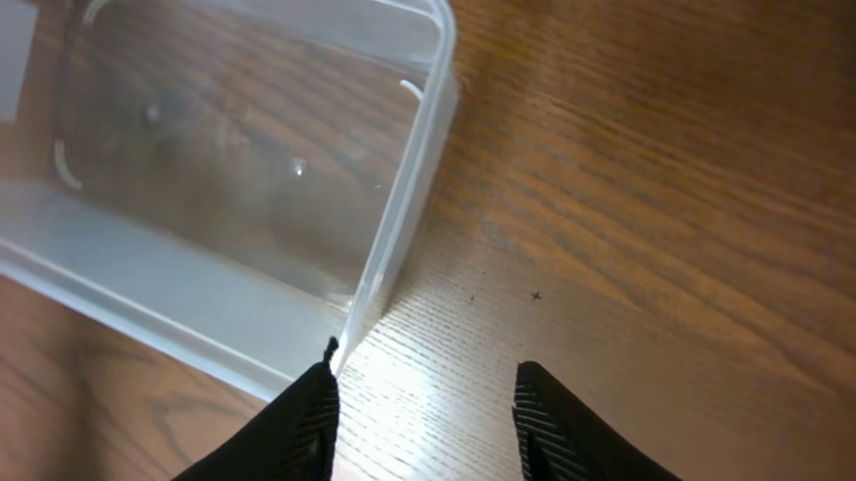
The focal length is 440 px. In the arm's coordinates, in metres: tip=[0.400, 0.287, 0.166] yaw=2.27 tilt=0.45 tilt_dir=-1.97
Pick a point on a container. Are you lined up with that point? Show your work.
Container: at (224, 126)
Going straight down, the gripper lands at: (485, 286)
Error right in the picture ≈ -0.179 m
Error up in the picture ≈ 0.105 m
Picture right, in the arm's axes = (cos(yaw), sin(yaw)) = (cos(2.27), sin(2.27)) = (-0.644, 0.765)
Picture up, in the arm's axes = (-sin(yaw), cos(yaw)) = (-0.765, -0.644)
Move = error right · picture right + error up · picture up = -0.179 · (-0.644, 0.765) + 0.105 · (-0.765, -0.644) = (0.035, -0.205) m
New position = tip + move = (0.400, 0.287) + (0.035, -0.205) = (0.435, 0.082) m
Distance to move = √(0.035² + (-0.205)²) = 0.208 m
Lined up (within 0.02 m)? 0.208 ≥ 0.02, so no
